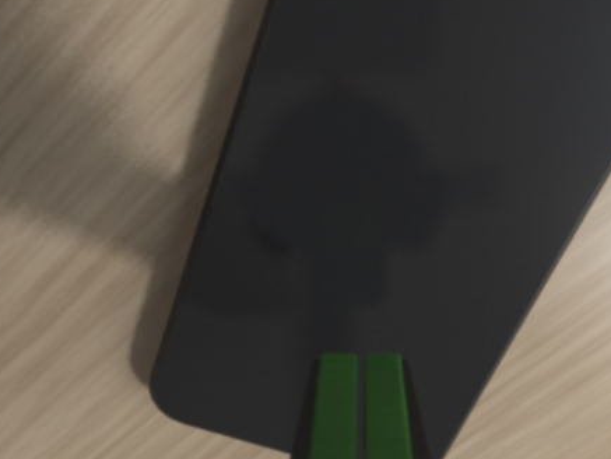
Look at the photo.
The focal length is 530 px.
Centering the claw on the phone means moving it 1.2 centimetres to the right and 3.7 centimetres up.
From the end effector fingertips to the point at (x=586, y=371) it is 6.5 centimetres.
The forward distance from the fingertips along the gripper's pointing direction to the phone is 2.4 centimetres.
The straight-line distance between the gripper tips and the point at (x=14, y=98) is 8.3 centimetres.
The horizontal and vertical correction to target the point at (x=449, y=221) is 1.7 centimetres to the right and 2.1 centimetres up.
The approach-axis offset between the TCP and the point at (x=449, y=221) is 2.3 centimetres.
